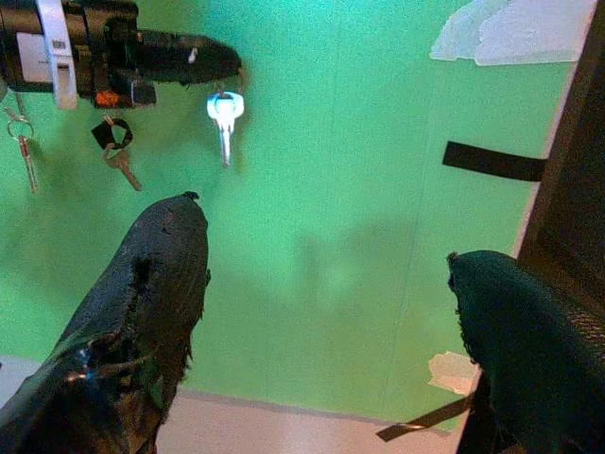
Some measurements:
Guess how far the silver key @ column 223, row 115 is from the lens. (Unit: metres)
0.279 meters
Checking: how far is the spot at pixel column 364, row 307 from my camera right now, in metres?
0.333 meters
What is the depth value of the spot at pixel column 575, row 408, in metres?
0.061 meters
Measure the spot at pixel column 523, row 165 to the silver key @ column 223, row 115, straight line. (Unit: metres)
0.220 meters
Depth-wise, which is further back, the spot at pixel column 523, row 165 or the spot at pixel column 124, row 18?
the spot at pixel column 523, row 165
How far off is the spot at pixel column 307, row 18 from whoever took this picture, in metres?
0.258 meters
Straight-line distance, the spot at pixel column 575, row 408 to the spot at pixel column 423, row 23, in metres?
0.250 meters
